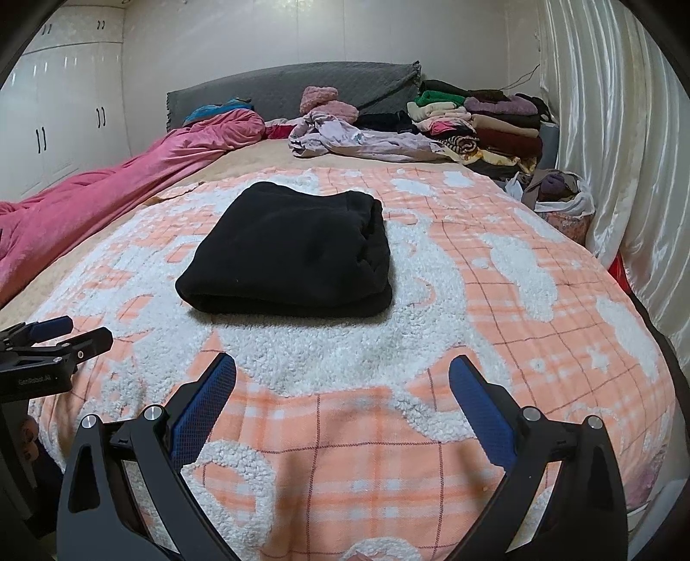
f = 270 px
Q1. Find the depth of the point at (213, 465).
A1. About 128 mm.

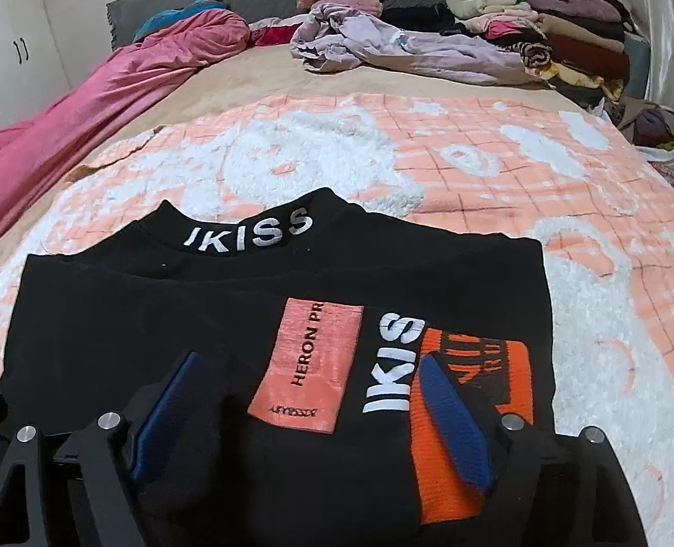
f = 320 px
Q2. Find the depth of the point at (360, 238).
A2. About 205 mm.

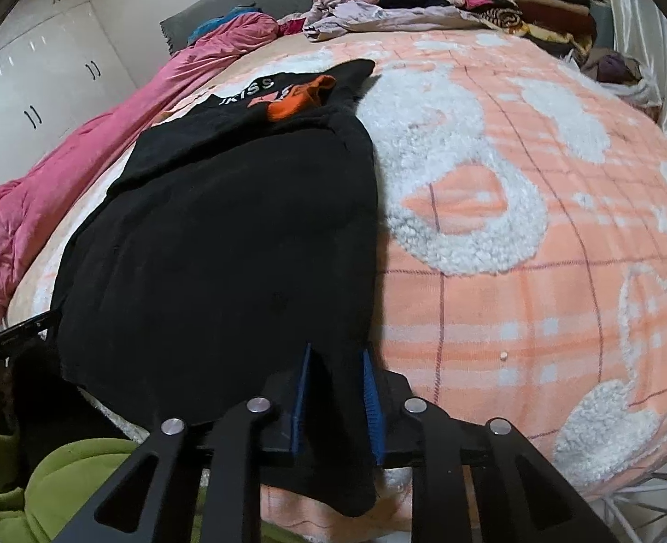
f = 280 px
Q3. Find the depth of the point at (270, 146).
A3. About 220 mm.

